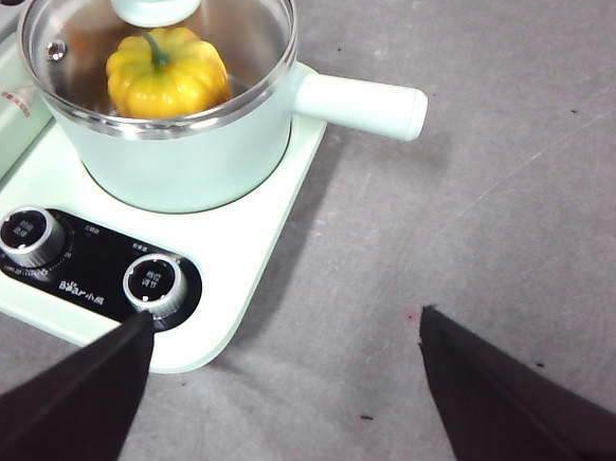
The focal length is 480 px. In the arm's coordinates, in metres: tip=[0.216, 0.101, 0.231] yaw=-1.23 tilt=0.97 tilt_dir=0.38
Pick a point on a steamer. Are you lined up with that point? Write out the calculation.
Steamer: at (194, 158)
Where the gripper would land if lowered straight down: (299, 449)
Gap right in the image: about -0.056 m
Gap up in the image: about 0.129 m
Image right, in the arm's axes = (cos(yaw), sin(yaw)) = (cos(-1.23), sin(-1.23)) = (0.334, -0.942)
Image up, in the arm's axes = (-sin(yaw), cos(yaw)) = (0.942, 0.334)
Move = gap right * image right + gap up * image up = -0.056 * (0.334, -0.942) + 0.129 * (0.942, 0.334) = (0.103, 0.096) m
New position = tip + move = (0.216, 0.101) + (0.103, 0.096) = (0.319, 0.197) m
Distance to move = sqrt(0.103^2 + 0.096^2) = 0.141 m
Lined up (within 0.02 m)? 0.141 >= 0.02, so no
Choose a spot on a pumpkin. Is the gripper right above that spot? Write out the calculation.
Pumpkin: at (167, 72)
Where the gripper would land if lowered straight down: (299, 449)
Gap right in the image: about -0.082 m
Gap up in the image: about 0.204 m
Image right, in the arm's axes = (cos(yaw), sin(yaw)) = (cos(-1.23), sin(-1.23)) = (0.334, -0.942)
Image up, in the arm's axes = (-sin(yaw), cos(yaw)) = (0.942, 0.334)
Move = gap right * image right + gap up * image up = -0.082 * (0.334, -0.942) + 0.204 * (0.942, 0.334) = (0.165, 0.145) m
New position = tip + move = (0.216, 0.101) + (0.165, 0.145) = (0.381, 0.246) m
Distance to move = sqrt(0.165^2 + 0.145^2) = 0.220 m
Lined up (within 0.02 m)? 0.220 >= 0.02, so no
